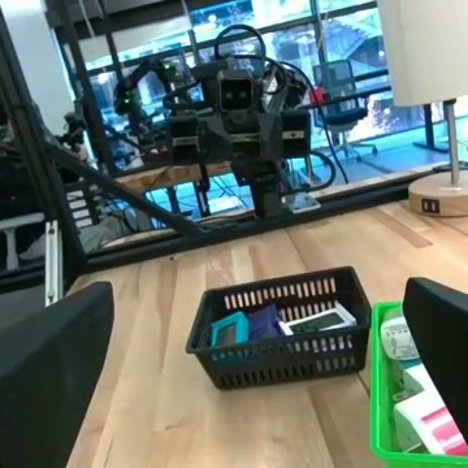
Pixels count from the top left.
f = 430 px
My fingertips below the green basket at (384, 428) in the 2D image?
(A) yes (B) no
(B) no
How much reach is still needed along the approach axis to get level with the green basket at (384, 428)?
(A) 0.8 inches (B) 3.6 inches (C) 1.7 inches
(B) 3.6 inches
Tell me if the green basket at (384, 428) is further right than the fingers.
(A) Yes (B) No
(A) Yes
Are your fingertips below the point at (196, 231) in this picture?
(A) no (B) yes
(B) yes
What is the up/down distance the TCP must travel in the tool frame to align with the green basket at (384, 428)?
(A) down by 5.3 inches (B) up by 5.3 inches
(A) down by 5.3 inches
